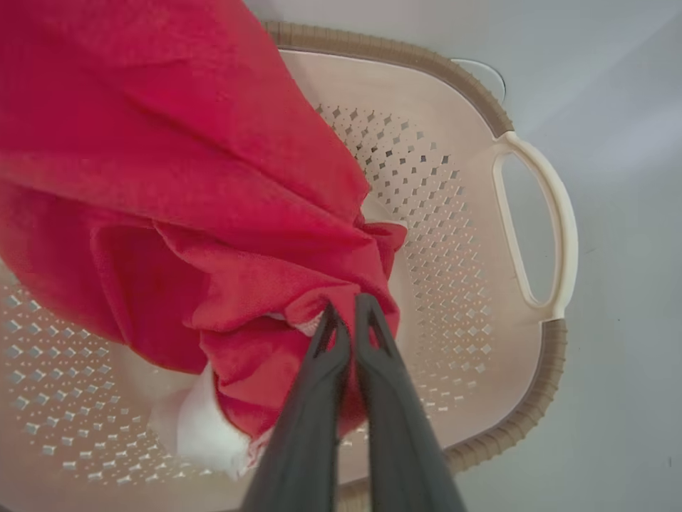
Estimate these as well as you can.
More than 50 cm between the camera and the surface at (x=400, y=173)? no
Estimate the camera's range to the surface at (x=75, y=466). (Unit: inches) approx. 7 in
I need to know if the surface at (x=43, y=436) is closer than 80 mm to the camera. no
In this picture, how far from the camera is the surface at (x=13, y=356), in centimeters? approx. 18 cm
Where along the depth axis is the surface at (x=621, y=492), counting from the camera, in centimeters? approx. 32 cm
